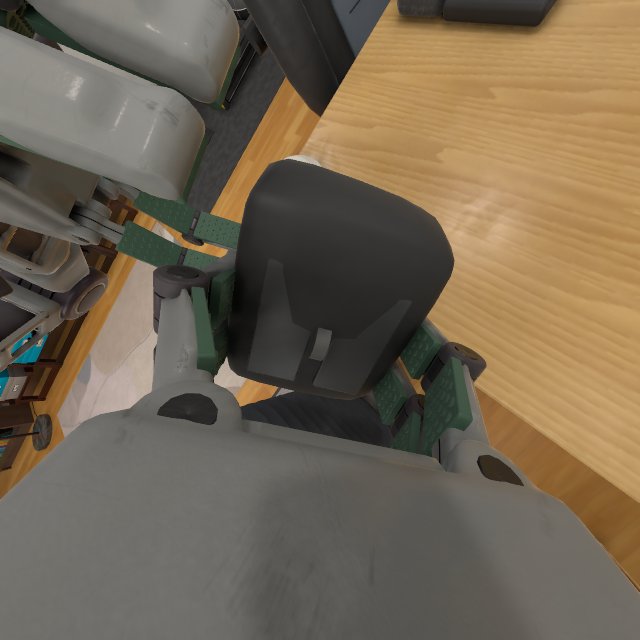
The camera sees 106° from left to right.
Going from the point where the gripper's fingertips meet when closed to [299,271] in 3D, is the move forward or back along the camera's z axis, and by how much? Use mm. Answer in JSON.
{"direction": "back", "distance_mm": 40}

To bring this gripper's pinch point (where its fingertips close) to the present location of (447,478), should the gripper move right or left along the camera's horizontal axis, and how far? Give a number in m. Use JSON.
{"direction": "right", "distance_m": 0.022}

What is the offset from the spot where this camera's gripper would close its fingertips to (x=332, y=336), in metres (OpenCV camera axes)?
(0.007, 0.004, -0.024)

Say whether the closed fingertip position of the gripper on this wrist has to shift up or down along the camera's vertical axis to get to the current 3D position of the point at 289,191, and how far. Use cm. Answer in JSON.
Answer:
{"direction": "up", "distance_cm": 4.8}

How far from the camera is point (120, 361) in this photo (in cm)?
191.5

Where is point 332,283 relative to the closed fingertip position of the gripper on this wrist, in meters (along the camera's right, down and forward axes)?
(0.007, -0.018, -0.038)

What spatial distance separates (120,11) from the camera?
53 mm

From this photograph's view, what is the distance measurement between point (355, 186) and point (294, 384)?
0.10m

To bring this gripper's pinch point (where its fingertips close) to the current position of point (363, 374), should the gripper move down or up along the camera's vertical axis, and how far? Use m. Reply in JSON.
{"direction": "down", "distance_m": 0.023}

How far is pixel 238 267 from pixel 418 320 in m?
0.08

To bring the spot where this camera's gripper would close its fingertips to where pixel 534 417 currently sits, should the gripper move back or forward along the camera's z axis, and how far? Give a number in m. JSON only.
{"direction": "forward", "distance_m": 0.114}

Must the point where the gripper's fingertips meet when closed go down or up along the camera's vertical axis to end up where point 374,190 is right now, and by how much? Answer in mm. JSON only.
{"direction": "up", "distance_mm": 60}

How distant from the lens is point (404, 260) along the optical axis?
0.09 m

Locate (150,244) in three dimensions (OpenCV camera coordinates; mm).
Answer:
(-111, -49, 156)

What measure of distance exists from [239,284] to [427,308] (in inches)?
3.06

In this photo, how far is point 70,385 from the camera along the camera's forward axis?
224.6 cm

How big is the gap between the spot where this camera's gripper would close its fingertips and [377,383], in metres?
0.05

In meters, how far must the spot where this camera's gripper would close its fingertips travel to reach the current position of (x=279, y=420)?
0.37

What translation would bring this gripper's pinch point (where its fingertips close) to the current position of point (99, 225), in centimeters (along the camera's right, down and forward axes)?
(-12.3, -5.7, 0.6)

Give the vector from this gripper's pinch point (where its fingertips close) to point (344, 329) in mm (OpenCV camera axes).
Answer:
(12, 1, -26)
